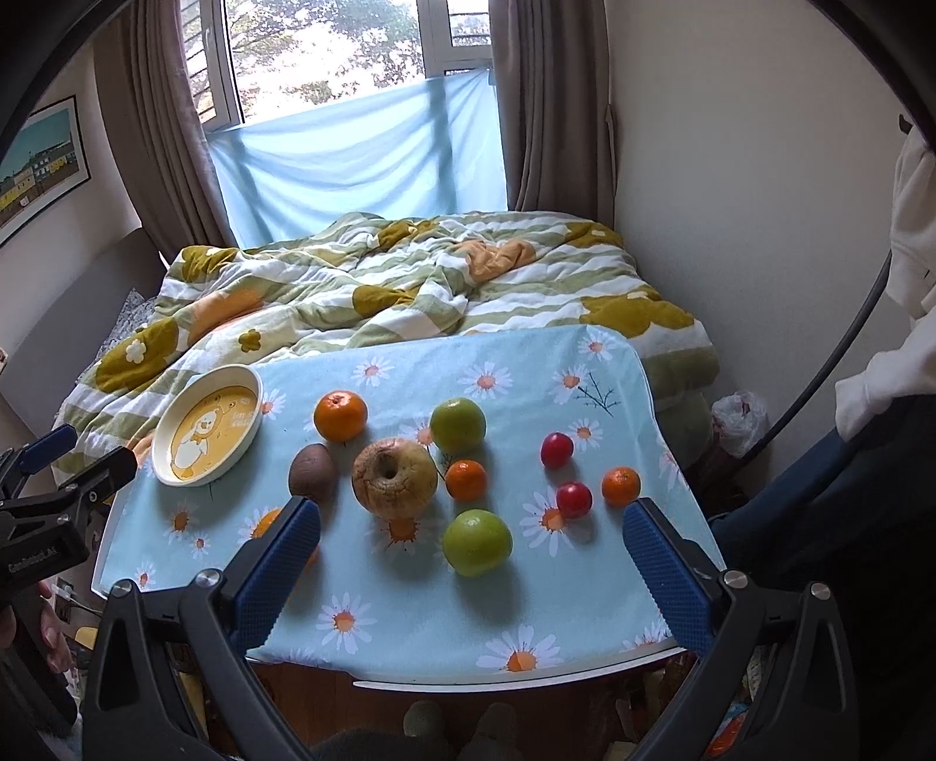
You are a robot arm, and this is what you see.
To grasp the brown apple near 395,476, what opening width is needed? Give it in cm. Maybe 7.3 centimetres.
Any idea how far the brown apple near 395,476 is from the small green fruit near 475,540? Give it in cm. Estimated: 8.5 centimetres.
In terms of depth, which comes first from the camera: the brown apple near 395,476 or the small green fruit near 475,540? It looks like the small green fruit is nearer.
